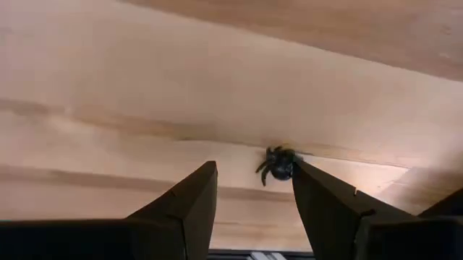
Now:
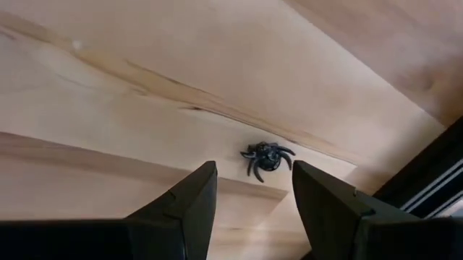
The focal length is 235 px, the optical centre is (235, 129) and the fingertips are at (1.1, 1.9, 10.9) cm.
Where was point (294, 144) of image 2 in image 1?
[308, 155]
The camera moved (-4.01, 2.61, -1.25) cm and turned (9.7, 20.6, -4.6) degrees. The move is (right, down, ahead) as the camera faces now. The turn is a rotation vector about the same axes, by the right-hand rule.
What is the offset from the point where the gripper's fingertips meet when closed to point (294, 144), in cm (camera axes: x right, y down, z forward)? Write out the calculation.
Same point in image 1: (308, 155)
Lens distortion: small
Corrected for the turn = (308, 155) rotated by (-9.7, -20.6, 4.6) degrees = (218, 197)
Shift in x = 218 - 294 = -76 px
Pixels from centre = 218 - 235 = -17 px
Depth = (focal length * move right - pixels from centre * move ahead) / shift = (235 * (-4.01) - (-17) * (-1.25)) / (-76) = (-942.35 - 21.25) / (-76) = -963.6 / (-76) = 12.7 cm
Right of the camera = (x - centre x) * depth / focal length = (294 - 235) * 12.7 / 235 = 3.2 cm
Down from the camera = (y - centre y) * depth / focal length = (144 - 129) * 12.7 / 235 = 0.8 cm
From the fingertips = (right, down, depth) - fingertips = (3.2, 0.8, 12.7) - (1.1, 1.9, 10.9) = (2.1, -1.1, 1.8) cm
Would the fingertips close on that exact spot? no
